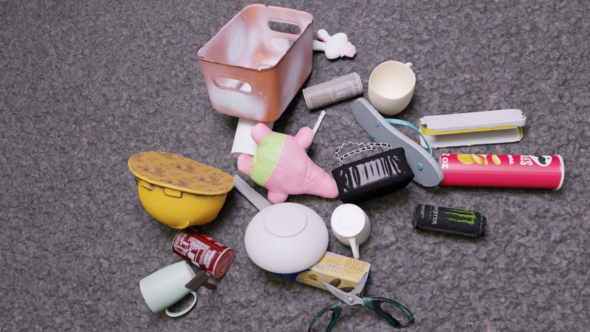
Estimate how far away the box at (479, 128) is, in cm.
90.7
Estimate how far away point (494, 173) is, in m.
0.821
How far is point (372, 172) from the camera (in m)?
0.827
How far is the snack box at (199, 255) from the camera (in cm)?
94.3
